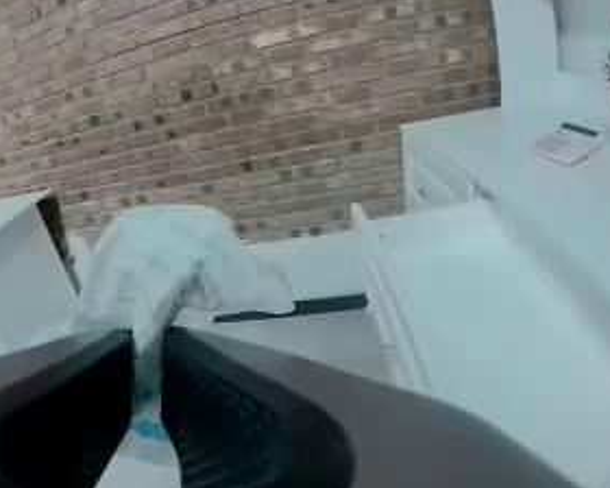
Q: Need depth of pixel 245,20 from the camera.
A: 35.8 in
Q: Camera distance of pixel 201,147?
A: 43.6 in
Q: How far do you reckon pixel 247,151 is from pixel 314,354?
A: 31.6 in
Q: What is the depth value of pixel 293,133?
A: 44.7 in
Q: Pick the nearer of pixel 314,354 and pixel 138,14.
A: pixel 138,14
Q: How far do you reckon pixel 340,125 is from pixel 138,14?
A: 31.3 in
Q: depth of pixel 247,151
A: 45.0 in
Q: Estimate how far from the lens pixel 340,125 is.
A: 45.1 in
